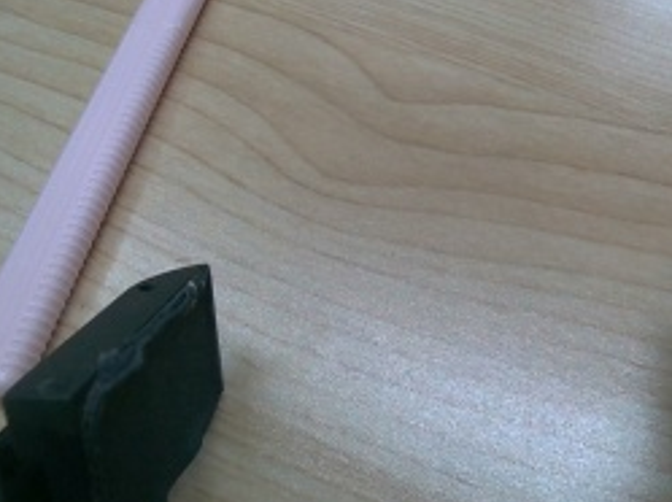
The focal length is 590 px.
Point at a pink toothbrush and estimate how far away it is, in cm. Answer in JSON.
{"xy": [17, 317], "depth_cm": 10.7}
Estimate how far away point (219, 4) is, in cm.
14.9
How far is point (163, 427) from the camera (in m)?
0.071
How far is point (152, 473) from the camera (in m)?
0.068
